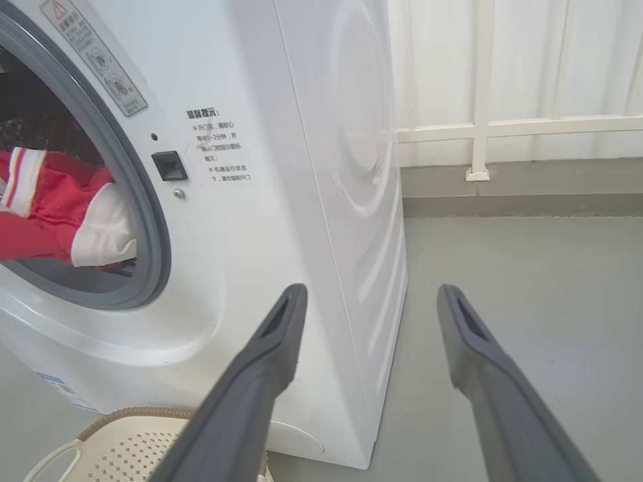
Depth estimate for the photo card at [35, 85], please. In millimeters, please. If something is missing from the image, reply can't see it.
can't see it
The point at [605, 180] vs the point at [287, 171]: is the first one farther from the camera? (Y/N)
Y.
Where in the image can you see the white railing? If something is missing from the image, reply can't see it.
[576, 124]
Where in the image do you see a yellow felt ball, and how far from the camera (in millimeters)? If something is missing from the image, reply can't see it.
can't see it
